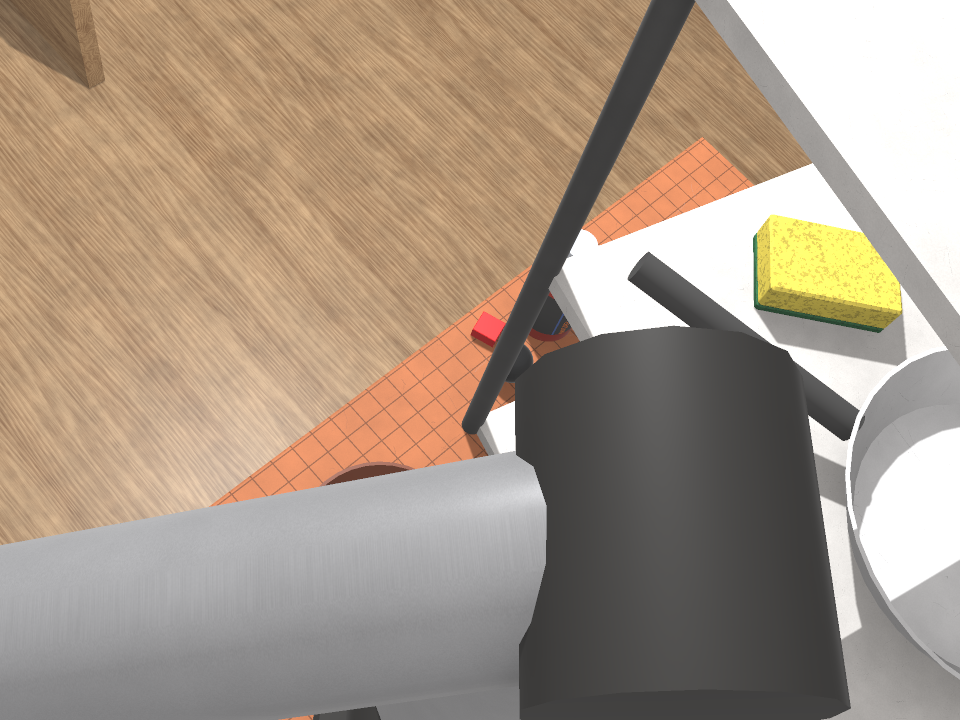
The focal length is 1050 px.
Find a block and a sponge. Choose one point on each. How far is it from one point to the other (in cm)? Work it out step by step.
Block: pixel (488, 329), depth: about 100.7 cm
Sponge: pixel (823, 275), depth: about 71.9 cm
Offset across the image: about 22.8 cm
Depth offset = 100.7 - 71.9 = 28.8 cm
Total distance = sqrt(offset across the image^2 + depth offset^2) = sqrt(22.8^2 + 28.8^2) = 36.7 cm
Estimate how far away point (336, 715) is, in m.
0.813
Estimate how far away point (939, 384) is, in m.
0.711
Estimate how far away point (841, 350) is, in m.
0.733
